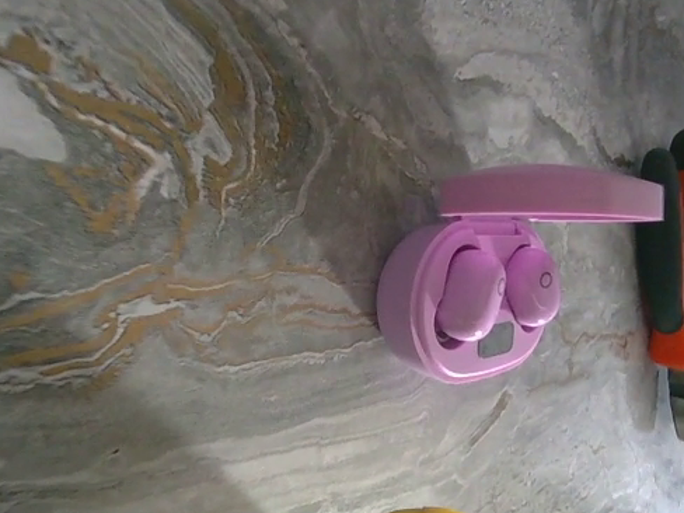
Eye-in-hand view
Q1. Give the depth of the pink charging case relative to the camera.
Options: 11 centimeters | 8 centimeters | 16 centimeters | 5 centimeters
A1. 11 centimeters

Q2. The pink earbud seen at (477,279), length end to end? Give it in centimetres. Round it.
A2. 2 centimeters

Q3. 3 centimeters wide hole, the pink earbud seen at (477,279) pass or not
Options: No | Yes
A3. Yes

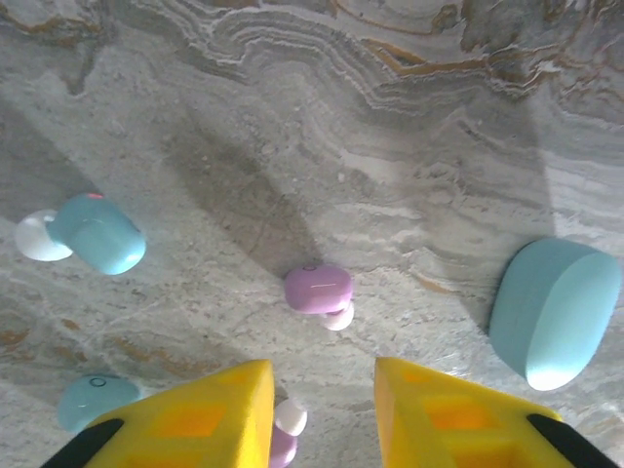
Q4. Give the depth of the pink-lilac earbud seen at (319,290) relative to the camera.
Options: 12 centimeters | 19 centimeters
A4. 12 centimeters

Q5. 10 centimeters wide hole, the teal case seen at (560,287) pass or not
Options: No | Yes
A5. Yes

